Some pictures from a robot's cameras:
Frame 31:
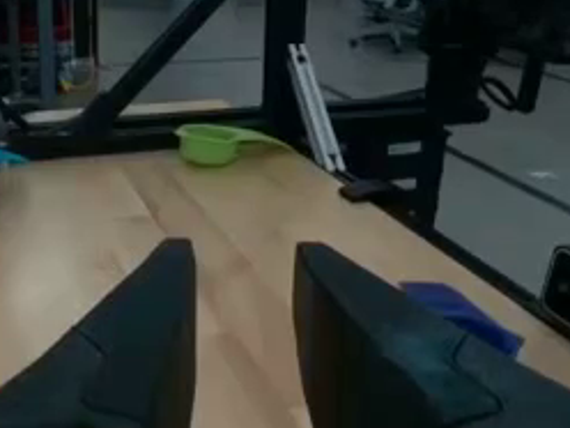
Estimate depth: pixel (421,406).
About 6.8 cm.
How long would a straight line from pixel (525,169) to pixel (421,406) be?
About 363.4 cm.
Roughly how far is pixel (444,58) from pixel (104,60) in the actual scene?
About 393.5 cm.
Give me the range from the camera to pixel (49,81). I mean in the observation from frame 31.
About 338.6 cm.
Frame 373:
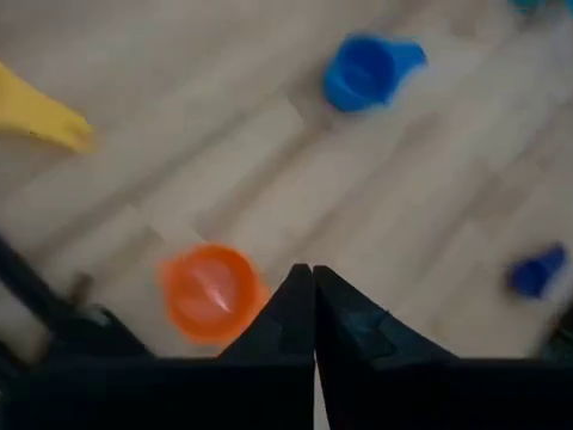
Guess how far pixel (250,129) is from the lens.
About 42.4 cm.
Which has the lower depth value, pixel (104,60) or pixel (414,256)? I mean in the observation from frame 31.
Pixel (414,256).
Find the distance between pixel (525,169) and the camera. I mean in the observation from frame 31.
About 353.5 cm.
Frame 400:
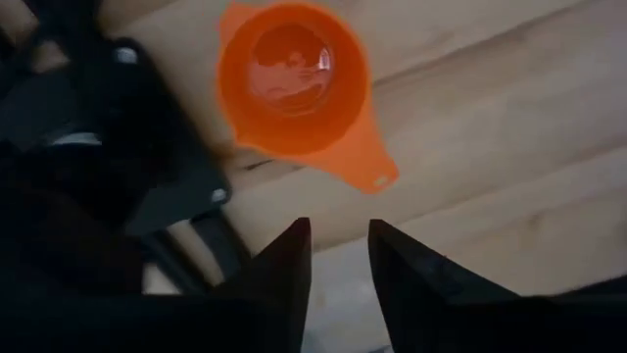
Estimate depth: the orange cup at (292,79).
About 21.0 cm.
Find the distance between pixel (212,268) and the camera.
About 28.5 cm.
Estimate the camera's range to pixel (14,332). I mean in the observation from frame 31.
About 45.0 cm.
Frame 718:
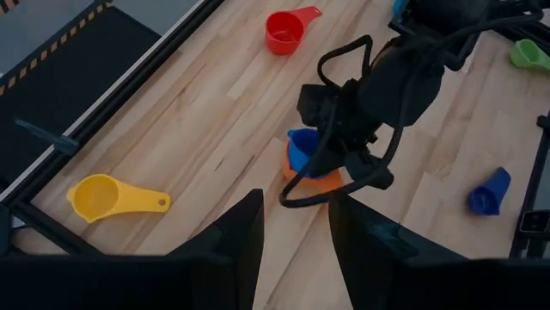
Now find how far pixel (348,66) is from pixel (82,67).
About 143.4 cm.
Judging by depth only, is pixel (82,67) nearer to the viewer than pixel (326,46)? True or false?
False.
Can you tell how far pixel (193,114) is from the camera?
About 50.2 cm.
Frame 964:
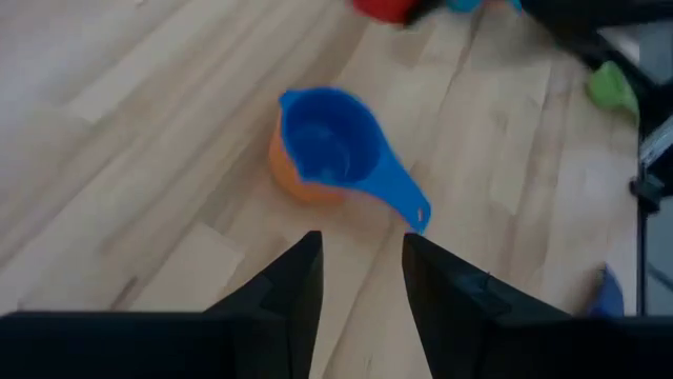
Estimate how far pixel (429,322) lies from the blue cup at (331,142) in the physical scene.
About 20.6 cm.
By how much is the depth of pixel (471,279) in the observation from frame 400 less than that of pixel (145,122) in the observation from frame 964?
18.9 cm.
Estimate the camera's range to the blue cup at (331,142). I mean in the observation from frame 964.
About 27.6 cm.
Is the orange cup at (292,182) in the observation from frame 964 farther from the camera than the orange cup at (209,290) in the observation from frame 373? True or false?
False.
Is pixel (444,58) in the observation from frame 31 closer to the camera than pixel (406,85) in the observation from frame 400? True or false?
False.
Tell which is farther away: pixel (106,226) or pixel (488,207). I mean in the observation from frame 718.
Pixel (488,207).
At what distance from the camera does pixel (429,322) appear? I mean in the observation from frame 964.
About 8.6 cm.
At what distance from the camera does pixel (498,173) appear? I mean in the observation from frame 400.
About 28.4 cm.
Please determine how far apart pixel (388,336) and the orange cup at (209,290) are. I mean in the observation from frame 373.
About 30.2 cm.
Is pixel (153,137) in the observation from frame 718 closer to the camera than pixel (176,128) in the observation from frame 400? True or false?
False.
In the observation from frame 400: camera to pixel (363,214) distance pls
About 29.3 cm.
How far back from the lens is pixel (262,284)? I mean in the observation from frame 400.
About 6.1 cm.
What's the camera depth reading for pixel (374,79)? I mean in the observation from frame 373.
About 46.4 cm.
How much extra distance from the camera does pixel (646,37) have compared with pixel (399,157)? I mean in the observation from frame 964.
About 34.8 cm.
